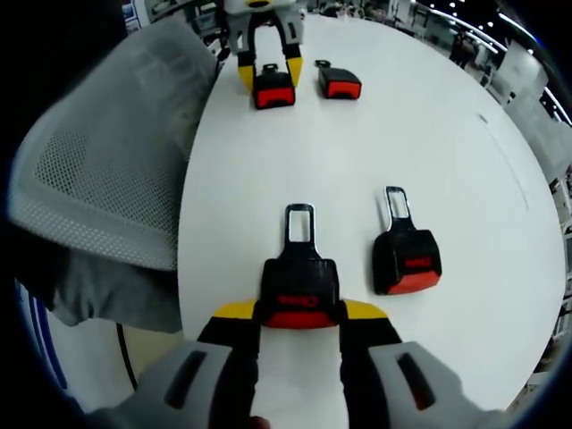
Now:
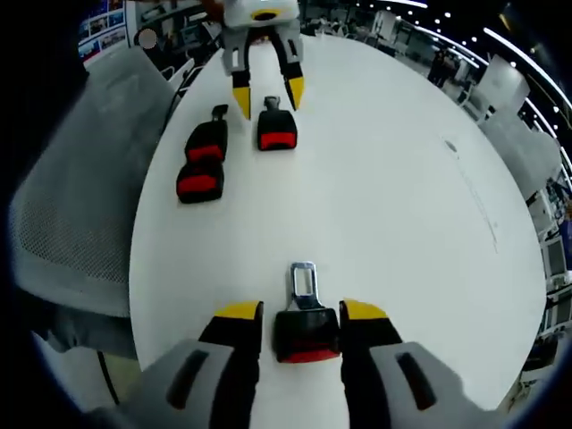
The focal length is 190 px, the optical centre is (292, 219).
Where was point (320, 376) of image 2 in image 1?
[411, 317]
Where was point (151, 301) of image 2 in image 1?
[211, 243]
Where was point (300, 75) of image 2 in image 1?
moved
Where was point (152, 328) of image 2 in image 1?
[209, 278]
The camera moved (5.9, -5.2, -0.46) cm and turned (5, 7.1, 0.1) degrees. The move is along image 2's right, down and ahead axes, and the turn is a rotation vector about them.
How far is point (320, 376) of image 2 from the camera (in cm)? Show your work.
Match in image 1: (411, 317)
Lens distortion: too large to triangulate
Depth ~ 12.8 cm
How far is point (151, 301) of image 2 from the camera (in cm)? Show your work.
Match in image 1: (211, 243)
Lens distortion: too large to triangulate
Depth ~ 14.1 cm
